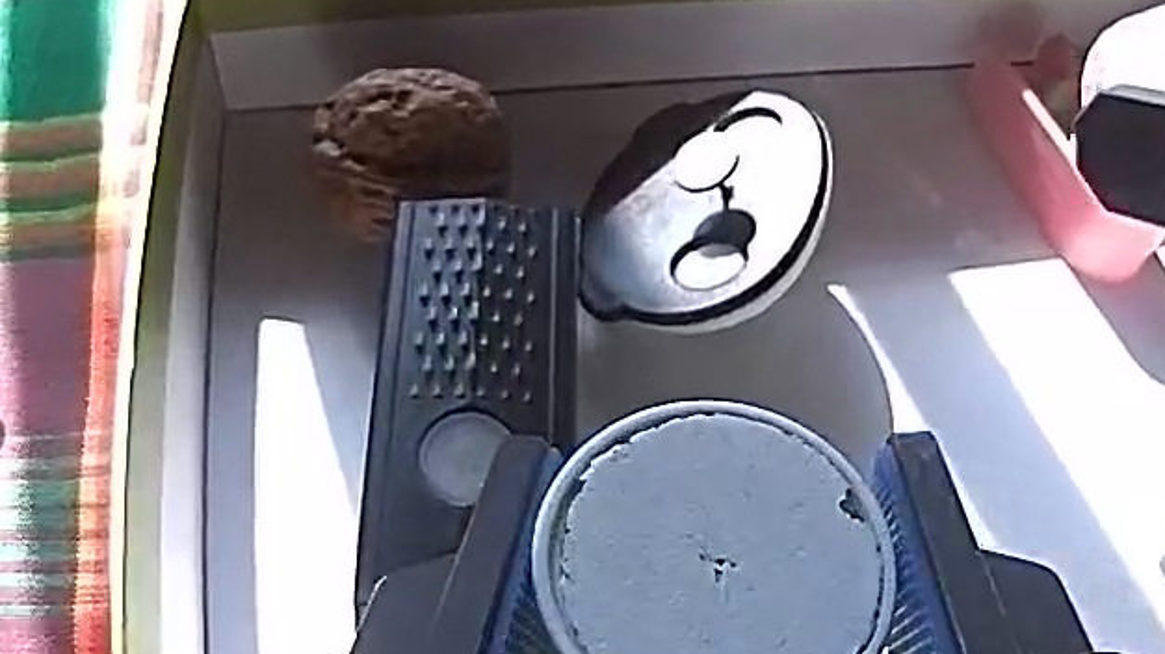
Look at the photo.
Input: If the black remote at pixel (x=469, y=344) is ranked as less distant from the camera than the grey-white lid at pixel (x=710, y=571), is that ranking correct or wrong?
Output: wrong
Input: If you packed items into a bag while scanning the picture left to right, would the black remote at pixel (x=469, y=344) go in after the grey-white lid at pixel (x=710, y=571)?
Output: no
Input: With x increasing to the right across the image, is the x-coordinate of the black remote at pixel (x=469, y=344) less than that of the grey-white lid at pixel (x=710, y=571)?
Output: yes
